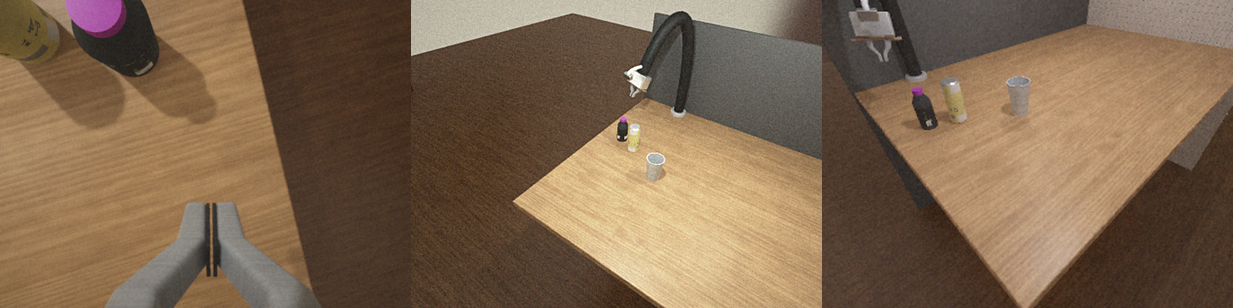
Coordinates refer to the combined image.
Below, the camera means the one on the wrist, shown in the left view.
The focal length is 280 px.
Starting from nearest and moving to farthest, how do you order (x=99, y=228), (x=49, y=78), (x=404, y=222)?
(x=49, y=78) < (x=99, y=228) < (x=404, y=222)

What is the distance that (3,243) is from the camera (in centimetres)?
29.4

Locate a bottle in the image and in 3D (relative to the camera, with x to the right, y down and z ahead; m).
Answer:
(116, 34), at (-0.055, -0.074, 0.170)

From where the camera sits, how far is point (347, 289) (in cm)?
127.9

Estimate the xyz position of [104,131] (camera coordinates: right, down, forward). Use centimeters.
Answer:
(-10.4, -2.4, 28.5)

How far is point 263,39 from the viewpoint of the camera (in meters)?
1.063

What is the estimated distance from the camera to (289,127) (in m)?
1.129

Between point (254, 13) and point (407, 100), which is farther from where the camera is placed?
point (407, 100)

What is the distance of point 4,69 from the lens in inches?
10.51

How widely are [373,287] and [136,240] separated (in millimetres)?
1412

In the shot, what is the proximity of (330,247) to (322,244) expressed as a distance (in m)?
0.041

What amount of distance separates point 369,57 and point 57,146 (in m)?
1.220

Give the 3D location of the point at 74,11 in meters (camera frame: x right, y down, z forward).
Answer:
(-0.072, -0.078, 0.152)

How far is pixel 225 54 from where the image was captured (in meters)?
0.283

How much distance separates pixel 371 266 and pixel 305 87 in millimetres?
878

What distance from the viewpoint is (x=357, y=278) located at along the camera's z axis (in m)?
1.273

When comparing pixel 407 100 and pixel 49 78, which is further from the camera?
pixel 407 100

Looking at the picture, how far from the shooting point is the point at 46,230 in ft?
0.972
